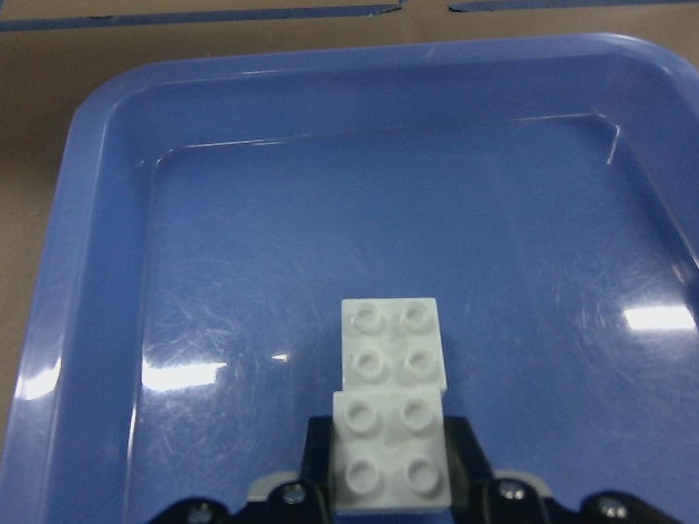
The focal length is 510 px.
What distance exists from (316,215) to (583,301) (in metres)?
0.111

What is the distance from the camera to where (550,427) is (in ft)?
0.556

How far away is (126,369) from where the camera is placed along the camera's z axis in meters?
0.177

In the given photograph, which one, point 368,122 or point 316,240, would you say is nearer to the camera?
point 316,240

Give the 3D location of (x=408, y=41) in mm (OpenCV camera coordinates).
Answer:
(33, -123, 285)

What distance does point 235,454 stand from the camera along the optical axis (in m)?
0.165

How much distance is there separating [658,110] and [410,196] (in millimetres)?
117

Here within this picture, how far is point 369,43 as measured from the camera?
0.284m

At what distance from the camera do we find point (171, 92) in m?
0.217

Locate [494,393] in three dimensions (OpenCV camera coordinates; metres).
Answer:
(0.050, 0.045, 0.176)

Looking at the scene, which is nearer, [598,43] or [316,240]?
[316,240]

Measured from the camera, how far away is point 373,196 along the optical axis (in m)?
0.222

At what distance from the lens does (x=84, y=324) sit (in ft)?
0.533

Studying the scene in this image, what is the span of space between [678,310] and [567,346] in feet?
0.157

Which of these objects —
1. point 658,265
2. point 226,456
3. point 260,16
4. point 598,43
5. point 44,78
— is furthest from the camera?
point 260,16

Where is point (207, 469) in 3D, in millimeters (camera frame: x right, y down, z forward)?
(-45, 65, 162)

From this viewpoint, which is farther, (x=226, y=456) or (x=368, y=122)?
(x=368, y=122)

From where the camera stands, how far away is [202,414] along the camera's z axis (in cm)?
17.1

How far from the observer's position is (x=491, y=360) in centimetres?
18.2

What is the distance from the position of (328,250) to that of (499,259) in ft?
0.225

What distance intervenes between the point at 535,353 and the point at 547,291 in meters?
0.027

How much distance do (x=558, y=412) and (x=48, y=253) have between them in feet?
0.584

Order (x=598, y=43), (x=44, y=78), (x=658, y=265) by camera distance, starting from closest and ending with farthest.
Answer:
1. (x=658, y=265)
2. (x=598, y=43)
3. (x=44, y=78)
